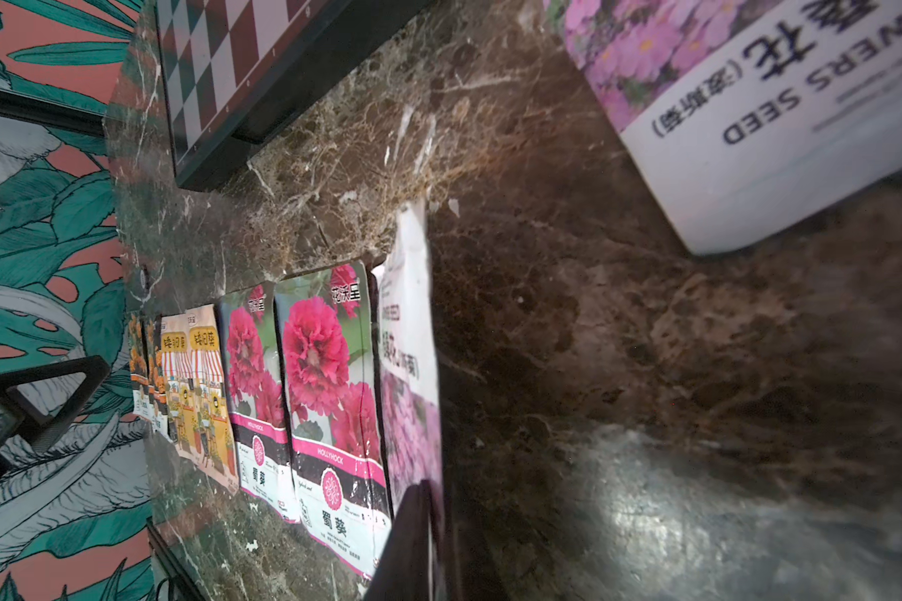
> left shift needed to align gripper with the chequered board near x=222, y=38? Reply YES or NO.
YES
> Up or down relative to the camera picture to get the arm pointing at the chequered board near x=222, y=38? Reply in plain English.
Up.
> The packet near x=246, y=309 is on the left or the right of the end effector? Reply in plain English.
I'd say left.
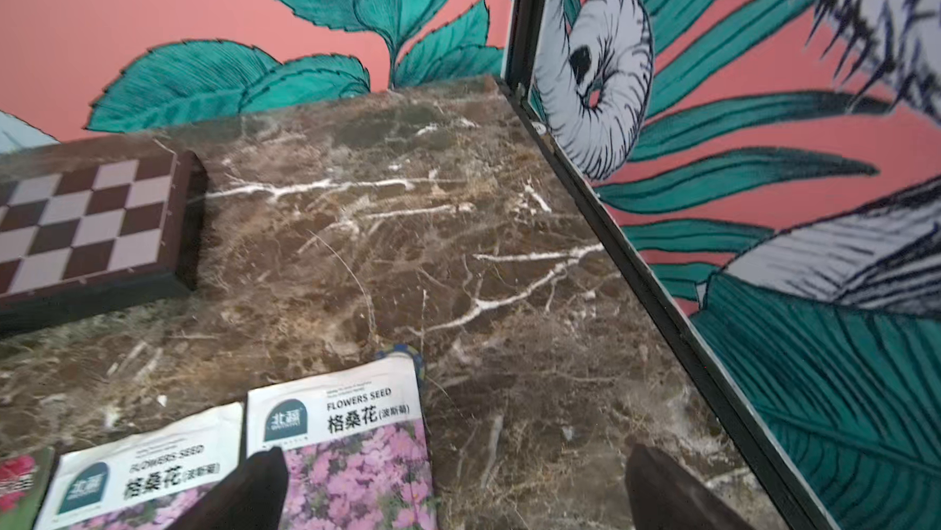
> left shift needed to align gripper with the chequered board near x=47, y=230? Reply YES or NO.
YES
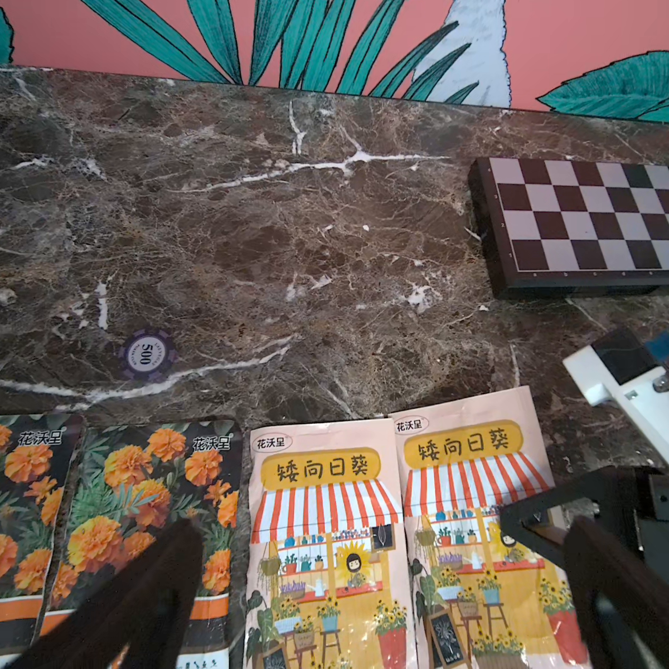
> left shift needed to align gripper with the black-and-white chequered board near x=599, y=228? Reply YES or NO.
NO
